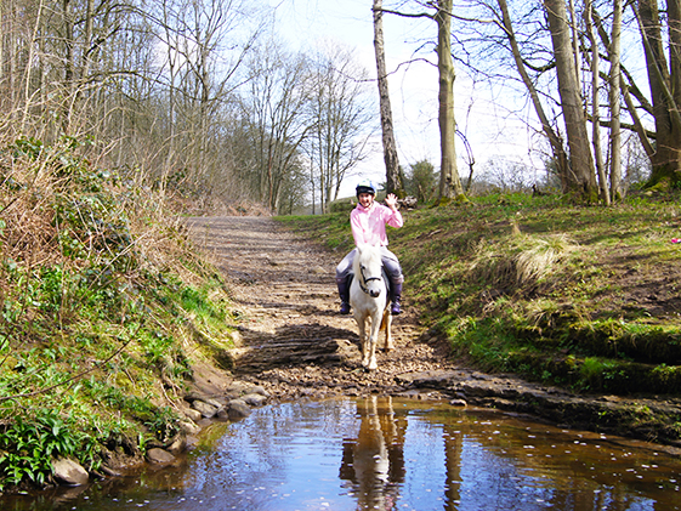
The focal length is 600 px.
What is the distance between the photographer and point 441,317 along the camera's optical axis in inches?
376

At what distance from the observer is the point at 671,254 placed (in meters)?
8.19

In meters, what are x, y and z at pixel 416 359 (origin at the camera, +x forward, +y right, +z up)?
(8.46, 1.06, -1.46)

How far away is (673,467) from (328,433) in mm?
2860

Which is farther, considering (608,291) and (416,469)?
(608,291)

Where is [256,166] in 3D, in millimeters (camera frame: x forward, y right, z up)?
(52274, -7296, 7705)

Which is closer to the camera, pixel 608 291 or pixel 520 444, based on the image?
pixel 520 444

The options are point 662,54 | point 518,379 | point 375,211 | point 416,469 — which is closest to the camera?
point 416,469

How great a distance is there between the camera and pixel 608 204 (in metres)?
12.3

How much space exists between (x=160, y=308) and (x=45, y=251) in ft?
5.19

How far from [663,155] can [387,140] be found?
24.1 feet

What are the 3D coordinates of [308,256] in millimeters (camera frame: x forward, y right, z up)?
(16261, -856, -33)

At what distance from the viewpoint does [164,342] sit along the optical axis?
6885 mm

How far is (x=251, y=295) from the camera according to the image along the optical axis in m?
11.2

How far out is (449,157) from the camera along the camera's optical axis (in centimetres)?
1712

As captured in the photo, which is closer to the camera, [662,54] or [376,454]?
[376,454]

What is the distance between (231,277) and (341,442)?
7.53 metres

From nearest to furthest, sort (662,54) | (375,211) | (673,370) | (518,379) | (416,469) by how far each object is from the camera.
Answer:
1. (416,469)
2. (673,370)
3. (518,379)
4. (375,211)
5. (662,54)

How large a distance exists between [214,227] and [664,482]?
17.7 metres

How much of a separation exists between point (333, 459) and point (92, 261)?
3819mm

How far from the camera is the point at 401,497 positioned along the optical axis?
4233 millimetres

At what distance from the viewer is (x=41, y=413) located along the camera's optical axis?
179 inches

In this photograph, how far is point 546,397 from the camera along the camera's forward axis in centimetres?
642
